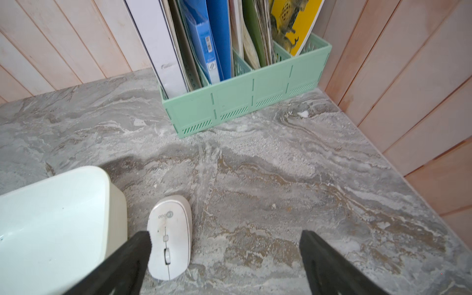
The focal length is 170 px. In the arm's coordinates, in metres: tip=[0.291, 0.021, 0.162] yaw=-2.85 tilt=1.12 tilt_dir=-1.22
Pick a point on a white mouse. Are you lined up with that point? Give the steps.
White mouse: pixel (169, 222)
Where the gripper would land, going straight down: (241, 262)
Offset right in the image ≈ -0.095 m
Offset up in the image ≈ 0.040 m
Image right, in the arm's axes = (cos(yaw), sin(yaw)) = (cos(-2.85), sin(-2.85)) = (-0.958, -0.287)
Image up, in the arm's axes = (-sin(yaw), cos(yaw)) = (0.287, -0.958)
Move = offset right * image right + offset up * image up = -0.095 * (-0.958, -0.287) + 0.040 * (0.287, -0.958) = (0.102, -0.011) m
New position = tip + move = (0.291, 0.021) + (0.102, -0.011) = (0.393, 0.010) m
Distance to move = sqrt(0.102^2 + (-0.011)^2) = 0.103 m
Lined up (within 0.02 m)? 0.103 >= 0.02, so no
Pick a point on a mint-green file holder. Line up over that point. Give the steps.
Mint-green file holder: pixel (218, 102)
Where the gripper would land, going straight down: (241, 262)
Offset right in the image ≈ -0.028 m
Offset up in the image ≈ 0.227 m
Image right, in the arm's axes = (cos(yaw), sin(yaw)) = (cos(-2.85), sin(-2.85)) = (-0.958, -0.287)
Image up, in the arm's axes = (-sin(yaw), cos(yaw)) = (0.287, -0.958)
Move = offset right * image right + offset up * image up = -0.028 * (-0.958, -0.287) + 0.227 * (0.287, -0.958) = (0.092, -0.209) m
New position = tip + move = (0.291, 0.021) + (0.092, -0.209) = (0.383, -0.188) m
Distance to move = sqrt(0.092^2 + (-0.209)^2) = 0.228 m
Already lined up (within 0.02 m)? 0.228 >= 0.02, so no
